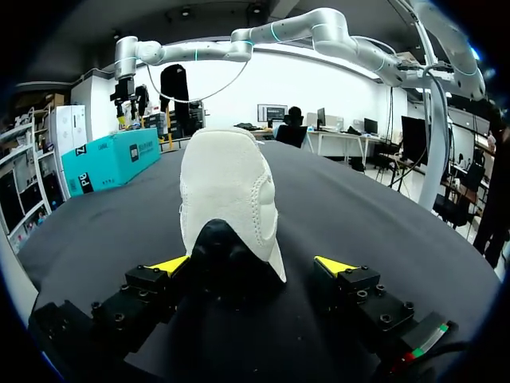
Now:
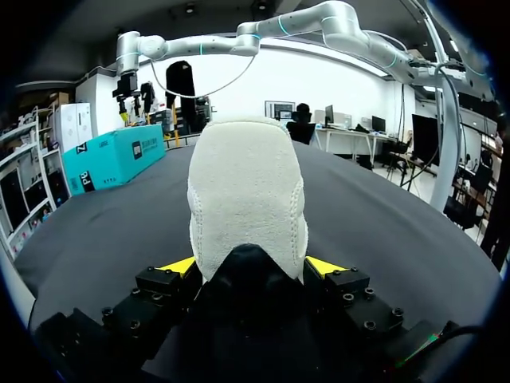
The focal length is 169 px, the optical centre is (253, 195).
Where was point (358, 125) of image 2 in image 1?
[350, 127]
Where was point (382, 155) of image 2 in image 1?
[373, 156]
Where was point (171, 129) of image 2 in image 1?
[165, 132]
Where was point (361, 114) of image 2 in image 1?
[353, 116]
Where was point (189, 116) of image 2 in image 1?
[182, 120]
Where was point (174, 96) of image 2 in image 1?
[168, 100]
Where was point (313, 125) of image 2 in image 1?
[305, 128]
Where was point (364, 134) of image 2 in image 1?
[356, 136]
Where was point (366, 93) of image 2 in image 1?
[358, 96]
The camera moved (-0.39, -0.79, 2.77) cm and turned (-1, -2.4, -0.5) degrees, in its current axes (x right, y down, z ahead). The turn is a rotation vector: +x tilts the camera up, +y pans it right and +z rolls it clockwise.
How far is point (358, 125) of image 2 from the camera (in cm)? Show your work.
Same point in image 1: (350, 127)
Lens distortion: too large to triangulate
Depth ≈ 300.8 cm
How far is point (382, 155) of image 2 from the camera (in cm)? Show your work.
Same point in image 1: (373, 156)
Lens distortion: too large to triangulate
Depth ≈ 341.7 cm
